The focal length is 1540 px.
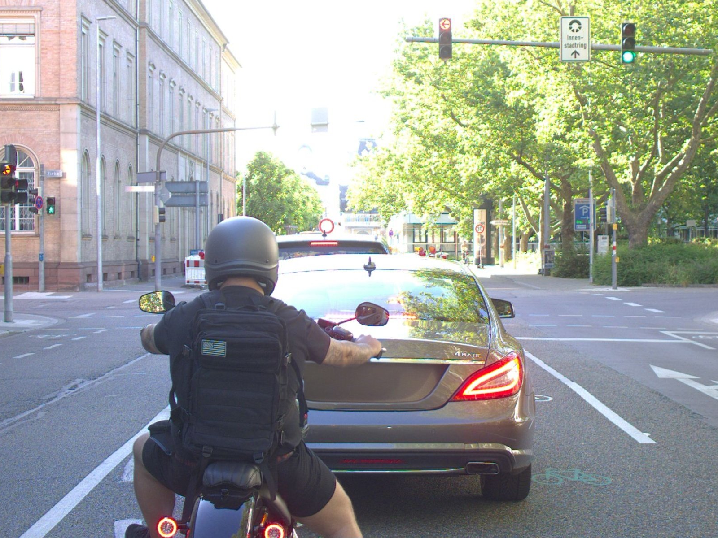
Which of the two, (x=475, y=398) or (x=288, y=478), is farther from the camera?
(x=475, y=398)

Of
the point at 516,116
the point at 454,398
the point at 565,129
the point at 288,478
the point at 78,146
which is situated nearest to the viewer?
the point at 288,478

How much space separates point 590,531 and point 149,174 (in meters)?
53.2

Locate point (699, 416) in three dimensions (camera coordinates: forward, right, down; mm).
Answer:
(13757, 3052, 1318)

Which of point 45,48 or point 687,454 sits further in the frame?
point 45,48

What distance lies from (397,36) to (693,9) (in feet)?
84.9

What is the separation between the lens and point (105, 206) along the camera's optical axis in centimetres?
5118

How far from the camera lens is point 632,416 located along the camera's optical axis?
13.6m

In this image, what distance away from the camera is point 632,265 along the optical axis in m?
55.3

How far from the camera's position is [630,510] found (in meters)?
8.91

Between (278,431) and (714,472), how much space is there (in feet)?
20.0

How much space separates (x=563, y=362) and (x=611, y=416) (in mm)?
6141

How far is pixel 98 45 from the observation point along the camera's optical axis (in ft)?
166

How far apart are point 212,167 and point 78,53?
31.3 metres

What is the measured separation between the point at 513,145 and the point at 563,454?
6280 centimetres

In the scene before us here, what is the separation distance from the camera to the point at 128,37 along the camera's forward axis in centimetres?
5565

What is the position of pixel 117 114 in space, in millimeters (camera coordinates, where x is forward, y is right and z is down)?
(52653, -8266, -5261)

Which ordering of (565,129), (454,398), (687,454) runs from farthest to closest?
(565,129), (687,454), (454,398)

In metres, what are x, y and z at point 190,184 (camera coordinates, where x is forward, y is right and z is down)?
(64.83, -7.11, -3.53)

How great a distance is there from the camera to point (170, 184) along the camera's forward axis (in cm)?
6390

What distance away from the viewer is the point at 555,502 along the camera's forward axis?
9133mm

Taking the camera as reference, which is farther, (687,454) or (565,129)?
(565,129)

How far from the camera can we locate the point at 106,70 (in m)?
51.3
